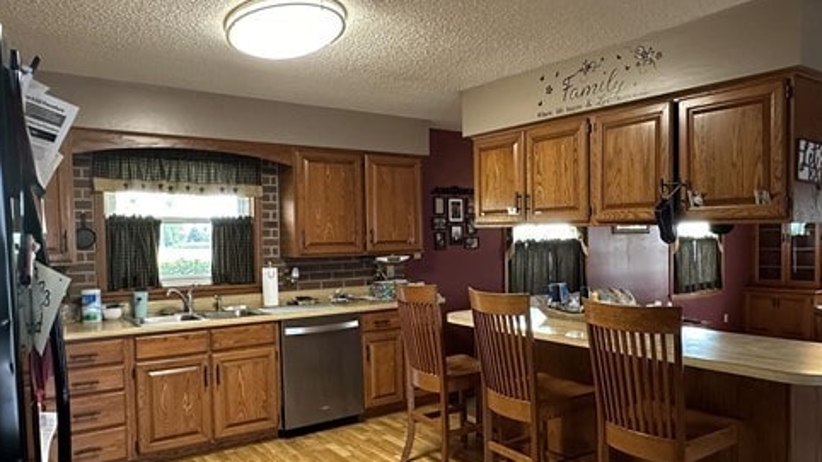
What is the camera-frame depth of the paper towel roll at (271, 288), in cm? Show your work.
Edge pixels: (269, 265), (270, 307)
Physical size parallel to the image plane ≈ 31.9 cm
Size in pixels = √((270 − 269)² + (307 − 265)²) = 42 px
Focal length ≈ 610 px
Depth = focal length × physical size ÷ size in pixels = 610 × 31.9 ÷ 42 = 463.3 cm
